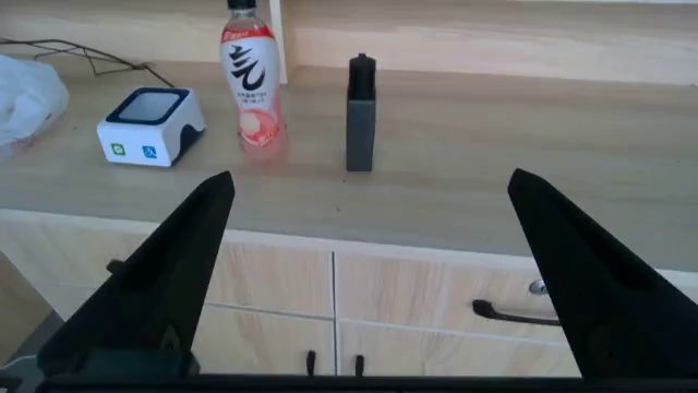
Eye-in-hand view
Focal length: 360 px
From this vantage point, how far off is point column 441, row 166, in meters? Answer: I'd say 0.480 m.
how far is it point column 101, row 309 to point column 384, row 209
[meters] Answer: Somewhere around 0.361 m.
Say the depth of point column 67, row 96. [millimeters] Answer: Approximately 634 mm.
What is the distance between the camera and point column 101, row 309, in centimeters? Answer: 6.8 cm from the camera.
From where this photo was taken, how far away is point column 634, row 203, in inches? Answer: Maybe 16.9 in.
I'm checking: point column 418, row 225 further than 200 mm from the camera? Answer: yes
